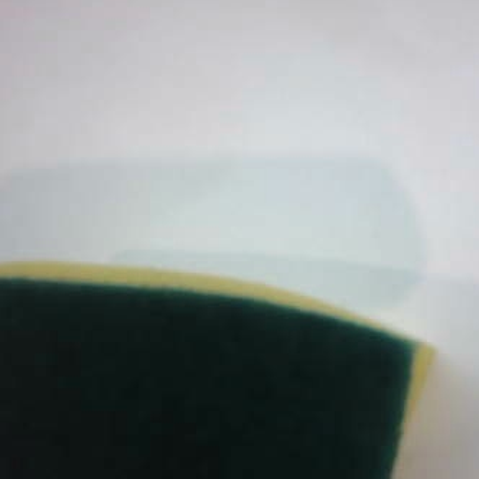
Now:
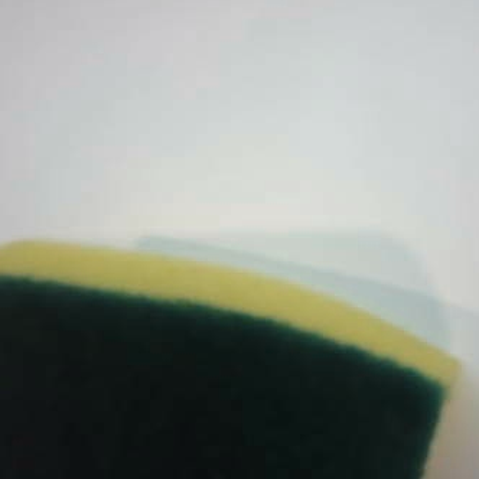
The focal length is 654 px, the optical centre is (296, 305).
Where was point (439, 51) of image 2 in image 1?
out of view
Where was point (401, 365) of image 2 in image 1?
moved
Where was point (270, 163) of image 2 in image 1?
out of view
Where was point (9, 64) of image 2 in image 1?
out of view
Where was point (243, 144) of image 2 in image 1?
out of view
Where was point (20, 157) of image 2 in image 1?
out of view
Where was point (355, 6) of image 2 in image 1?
out of view
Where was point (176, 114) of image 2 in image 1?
out of view
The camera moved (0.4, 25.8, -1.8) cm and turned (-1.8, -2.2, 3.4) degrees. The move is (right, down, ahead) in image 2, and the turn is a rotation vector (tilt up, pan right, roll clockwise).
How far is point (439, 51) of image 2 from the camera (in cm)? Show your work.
In image 1: out of view, so can't triangulate
Depth by eye ≈ 10.4 cm
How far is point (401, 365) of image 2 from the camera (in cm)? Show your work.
In image 1: it moved, so can't triangulate
Depth by eye ≈ 10.2 cm
